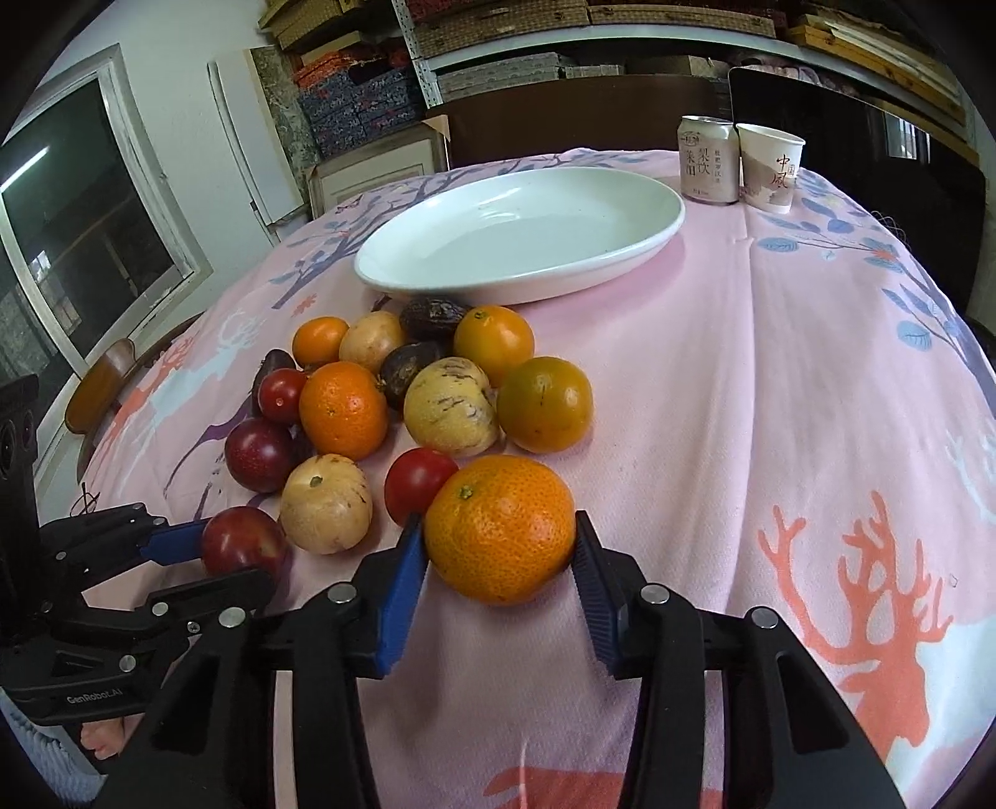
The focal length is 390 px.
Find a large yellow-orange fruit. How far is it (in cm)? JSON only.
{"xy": [499, 523], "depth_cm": 9.8}
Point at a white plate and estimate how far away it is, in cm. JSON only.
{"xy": [537, 234], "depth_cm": 28.9}
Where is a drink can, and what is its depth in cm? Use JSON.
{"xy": [707, 141], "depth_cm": 24.8}
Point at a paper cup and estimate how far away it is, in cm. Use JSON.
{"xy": [769, 153], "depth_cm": 21.8}
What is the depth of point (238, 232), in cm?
105.6
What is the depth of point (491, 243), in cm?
29.8
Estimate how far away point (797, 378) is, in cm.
14.2
